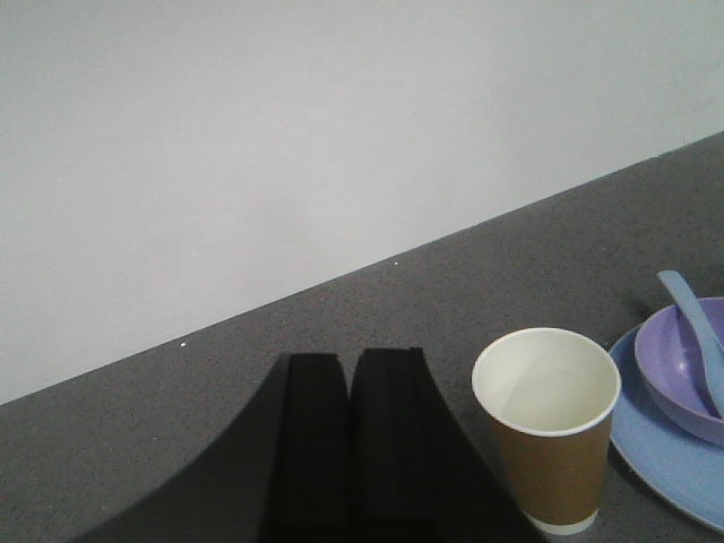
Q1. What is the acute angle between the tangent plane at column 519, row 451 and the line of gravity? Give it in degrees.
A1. 8 degrees

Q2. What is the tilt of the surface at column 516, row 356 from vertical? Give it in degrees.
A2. 11 degrees

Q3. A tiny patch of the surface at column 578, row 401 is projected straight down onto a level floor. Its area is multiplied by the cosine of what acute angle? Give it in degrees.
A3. 62 degrees

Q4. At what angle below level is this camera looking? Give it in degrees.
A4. 34 degrees

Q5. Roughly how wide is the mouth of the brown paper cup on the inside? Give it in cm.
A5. 8.0 cm

